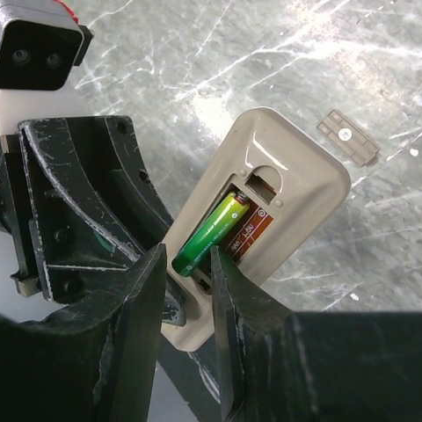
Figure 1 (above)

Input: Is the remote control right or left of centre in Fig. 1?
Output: Right.
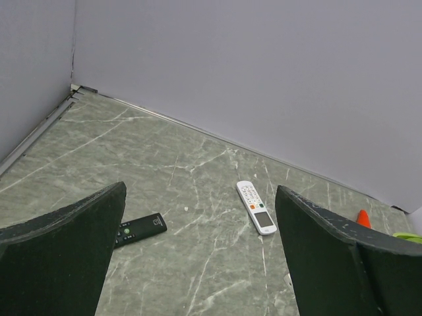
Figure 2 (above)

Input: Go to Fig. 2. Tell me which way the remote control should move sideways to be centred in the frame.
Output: Right.
